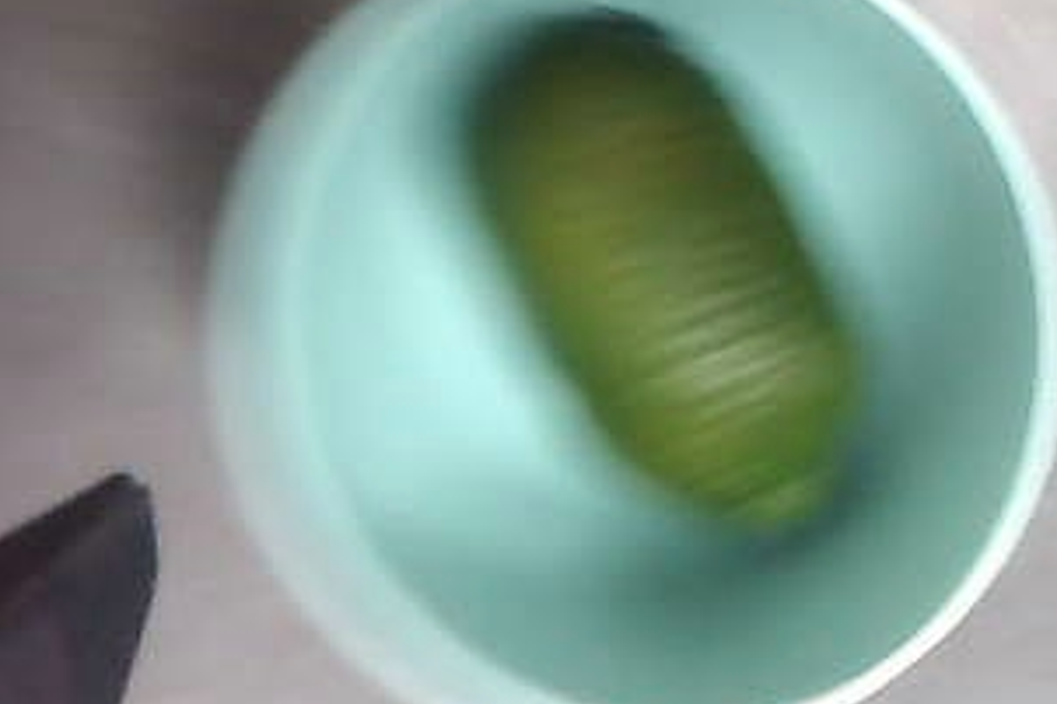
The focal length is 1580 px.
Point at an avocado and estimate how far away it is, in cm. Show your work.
Pixel: (663, 274)
Edge pixels: (539, 43), (798, 519)
Apparent size = sqrt((798 - 539)**2 + (519 - 43)**2) = 542 px
Physical size ~ 8.6 cm
Distance from the camera = focal length * physical size / apparent size = 1580 * 8.6 / 542 = 25.1 cm
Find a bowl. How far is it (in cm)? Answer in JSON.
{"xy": [985, 302], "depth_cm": 25.6}
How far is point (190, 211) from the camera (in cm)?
26.4
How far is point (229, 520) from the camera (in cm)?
26.2
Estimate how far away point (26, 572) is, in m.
0.104
